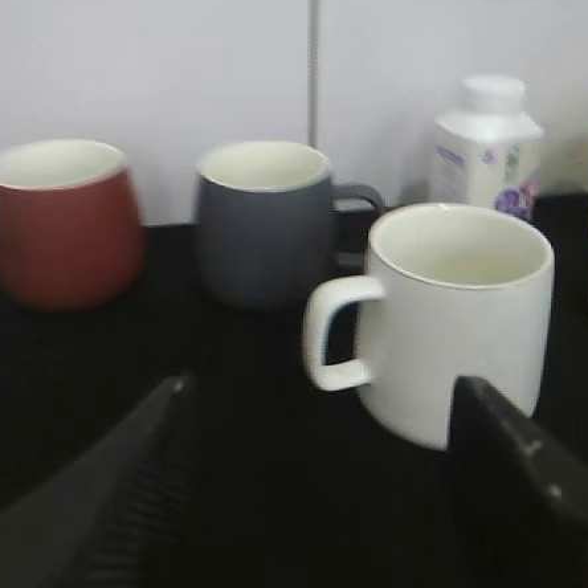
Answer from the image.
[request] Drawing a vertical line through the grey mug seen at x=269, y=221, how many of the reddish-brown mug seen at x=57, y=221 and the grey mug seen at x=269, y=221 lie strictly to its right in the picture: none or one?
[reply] none
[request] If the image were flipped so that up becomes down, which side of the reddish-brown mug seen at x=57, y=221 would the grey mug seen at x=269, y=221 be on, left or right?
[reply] right
